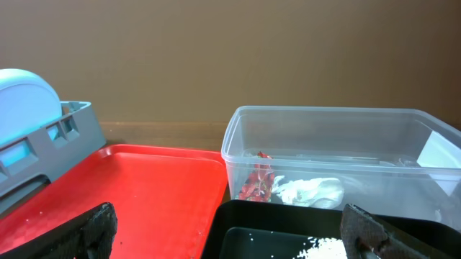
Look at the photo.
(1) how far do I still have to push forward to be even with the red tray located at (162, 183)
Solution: Something like 25.7 centimetres.
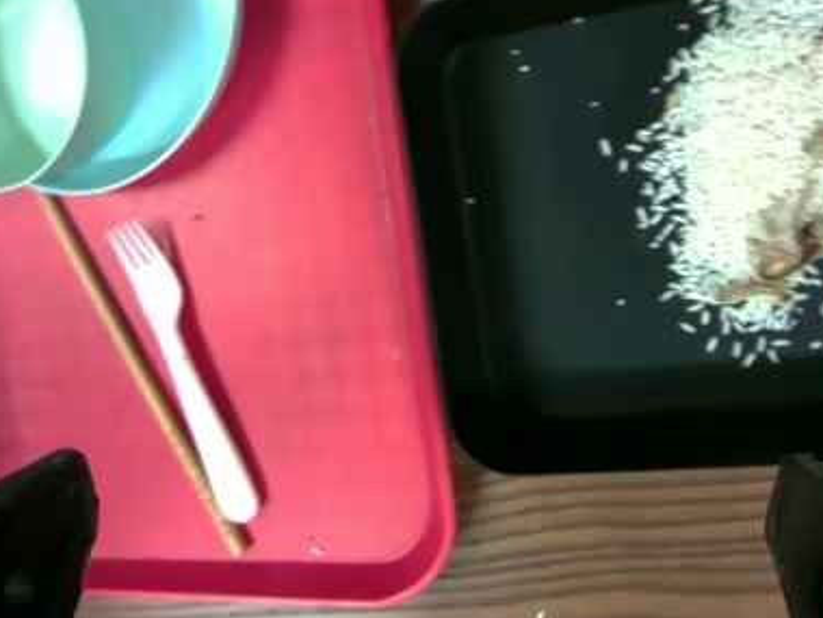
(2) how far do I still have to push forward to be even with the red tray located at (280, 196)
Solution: Something like 23.5 centimetres.
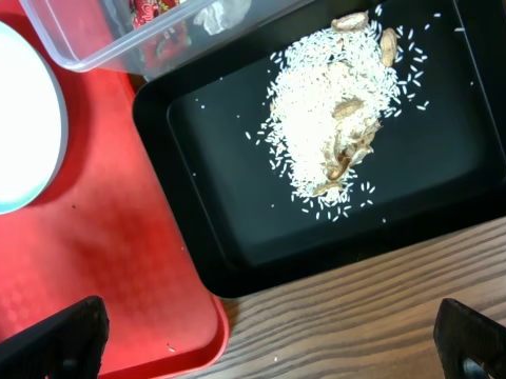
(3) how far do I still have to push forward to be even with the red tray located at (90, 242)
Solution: Something like 21.3 centimetres.
